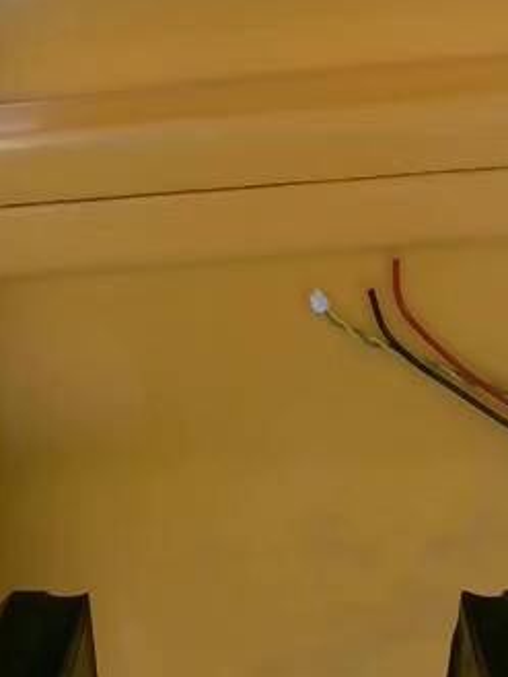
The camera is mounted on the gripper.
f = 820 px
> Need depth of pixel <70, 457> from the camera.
Along the camera's viewing axis, pixel <70, 457> is 26.9 centimeters out.
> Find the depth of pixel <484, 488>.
Looking through the camera, pixel <484, 488> is about 25.9 centimeters away.
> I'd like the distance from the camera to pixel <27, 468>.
The picture puts pixel <27, 468> at a depth of 27.2 centimeters.
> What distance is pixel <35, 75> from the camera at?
The range from the camera to pixel <35, 75> is 22.7 centimeters.
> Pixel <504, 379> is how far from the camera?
Judging by eye, pixel <504, 379> is 24.5 centimeters from the camera.
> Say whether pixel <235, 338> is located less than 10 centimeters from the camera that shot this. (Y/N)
N
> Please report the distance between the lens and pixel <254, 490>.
The range from the camera to pixel <254, 490> is 26.7 centimeters.
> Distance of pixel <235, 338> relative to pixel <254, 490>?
Pixel <254, 490> and pixel <235, 338> are 5.1 centimeters apart.
